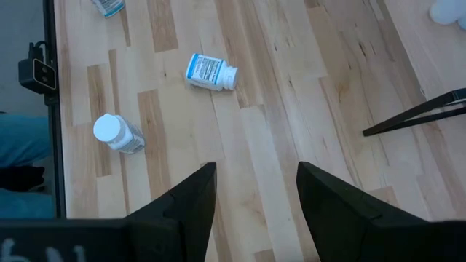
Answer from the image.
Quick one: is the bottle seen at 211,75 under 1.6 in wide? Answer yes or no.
No.
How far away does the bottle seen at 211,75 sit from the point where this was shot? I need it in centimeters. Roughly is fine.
Approximately 40 cm.
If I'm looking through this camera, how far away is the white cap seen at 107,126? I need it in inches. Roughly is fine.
Approximately 13 in.
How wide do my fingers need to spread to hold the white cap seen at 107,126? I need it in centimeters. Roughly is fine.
Approximately 4 cm.
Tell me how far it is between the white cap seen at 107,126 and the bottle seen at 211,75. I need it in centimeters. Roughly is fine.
Approximately 18 cm.
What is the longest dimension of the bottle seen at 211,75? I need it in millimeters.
Approximately 86 mm.
